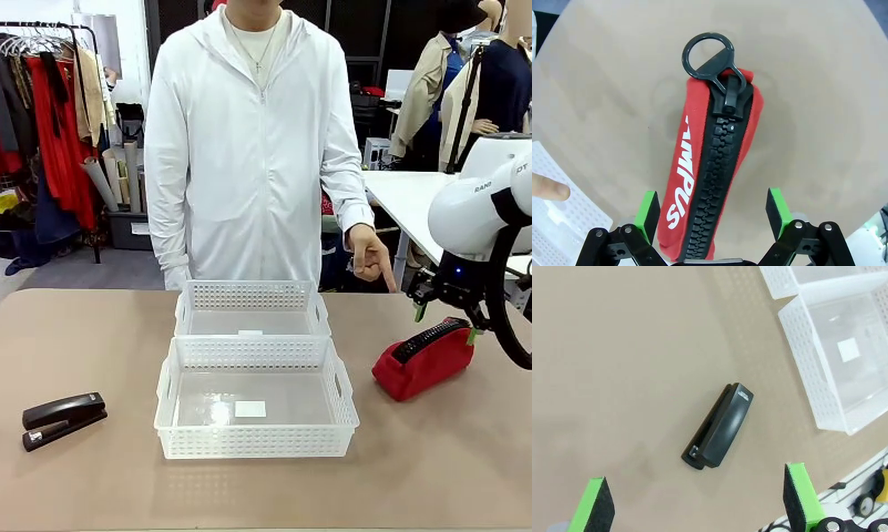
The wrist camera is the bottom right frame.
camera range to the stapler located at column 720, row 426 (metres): 0.38
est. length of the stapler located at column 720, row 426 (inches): 5
